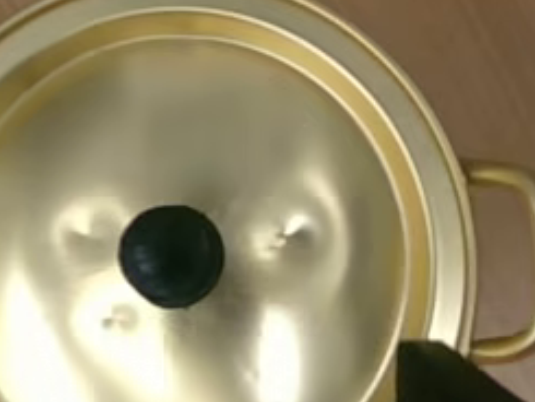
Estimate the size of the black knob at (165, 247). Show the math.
Physical size ≈ 2.9 cm
Endpoints: (135, 217), (208, 290)
Size in pixels = sqrt((208 - 135)^2 + (290 - 217)^2) = 103 px
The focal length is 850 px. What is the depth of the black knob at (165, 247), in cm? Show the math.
Distance = focal length * physical size / size in pixels = 850 * 2.9 / 103 = 23.9 cm
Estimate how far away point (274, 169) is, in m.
0.25
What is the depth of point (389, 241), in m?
0.24
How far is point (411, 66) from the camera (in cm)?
32.4
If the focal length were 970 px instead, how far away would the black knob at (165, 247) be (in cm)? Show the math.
Distance = focal length * physical size / size in pixels = 970 * 2.9 / 103 = 27.3 cm
